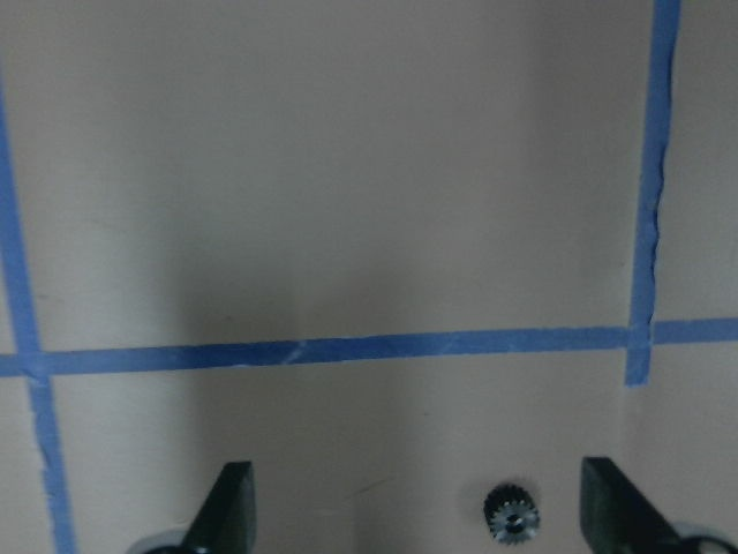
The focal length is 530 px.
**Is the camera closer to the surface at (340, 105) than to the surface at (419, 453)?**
yes

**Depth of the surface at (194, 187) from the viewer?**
Somewhere near 20.0 cm.

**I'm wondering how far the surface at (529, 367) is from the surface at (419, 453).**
Roughly 5.8 cm in a straight line.

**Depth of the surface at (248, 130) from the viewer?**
About 19.6 cm.

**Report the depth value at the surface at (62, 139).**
It's 19.5 cm away.

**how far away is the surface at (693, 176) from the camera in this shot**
20.3 cm, roughly.

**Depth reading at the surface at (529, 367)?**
Approximately 21.8 cm.

